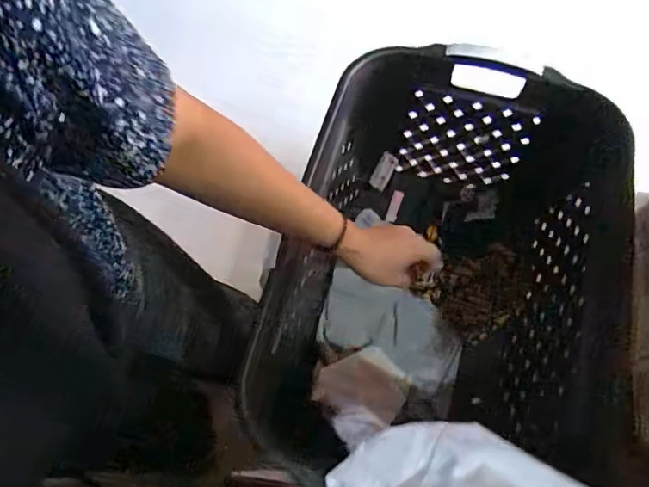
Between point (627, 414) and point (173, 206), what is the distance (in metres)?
0.908

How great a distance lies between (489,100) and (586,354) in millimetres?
364

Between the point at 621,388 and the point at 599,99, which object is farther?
the point at 599,99

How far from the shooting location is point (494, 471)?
39.2cm

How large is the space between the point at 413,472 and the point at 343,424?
0.135 m

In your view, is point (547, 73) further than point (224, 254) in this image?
No

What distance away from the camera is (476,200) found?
845mm

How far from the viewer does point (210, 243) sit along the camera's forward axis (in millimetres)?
1142

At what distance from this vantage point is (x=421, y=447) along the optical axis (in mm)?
426

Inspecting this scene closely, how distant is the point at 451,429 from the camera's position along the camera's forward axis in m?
0.419

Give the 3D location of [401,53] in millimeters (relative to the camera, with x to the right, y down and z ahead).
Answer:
(106, -261, 665)

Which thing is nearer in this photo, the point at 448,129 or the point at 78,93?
the point at 78,93

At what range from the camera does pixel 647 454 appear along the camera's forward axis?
526 millimetres

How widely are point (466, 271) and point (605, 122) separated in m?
0.275

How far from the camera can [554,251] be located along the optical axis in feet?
2.243

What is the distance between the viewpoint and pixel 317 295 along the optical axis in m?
0.701

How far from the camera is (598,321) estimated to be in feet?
2.014

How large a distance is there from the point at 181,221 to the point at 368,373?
618 mm

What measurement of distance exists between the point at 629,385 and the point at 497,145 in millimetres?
379

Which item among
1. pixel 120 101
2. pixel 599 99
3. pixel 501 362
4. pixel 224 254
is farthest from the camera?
pixel 224 254

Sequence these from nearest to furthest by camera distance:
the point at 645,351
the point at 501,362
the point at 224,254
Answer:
the point at 645,351 → the point at 501,362 → the point at 224,254

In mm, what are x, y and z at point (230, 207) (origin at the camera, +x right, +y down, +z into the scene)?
(-90, -34, 462)

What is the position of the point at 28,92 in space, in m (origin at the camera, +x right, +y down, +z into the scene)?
(-0.125, -0.064, 0.205)
